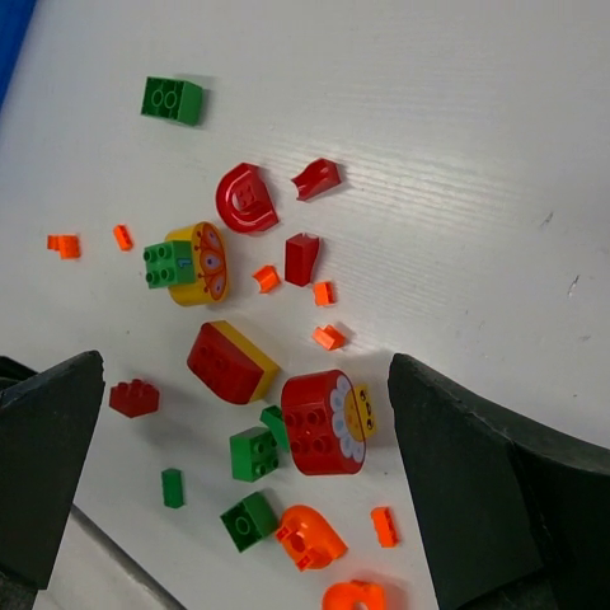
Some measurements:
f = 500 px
If you convert top-origin pixel y to y-up coordinates using y' = height - y, which has the smaller y', the green brick at 168,259 or the green block at 249,520?
=> the green block
Looking at a transparency of this image from the side where it reads correctly, is the green brick at 168,259 to the left or right?
=> left
If the photo were read like a map with north at the top, which of the green block at 249,520 or the green brick at 168,259 would be further north?
=> the green brick
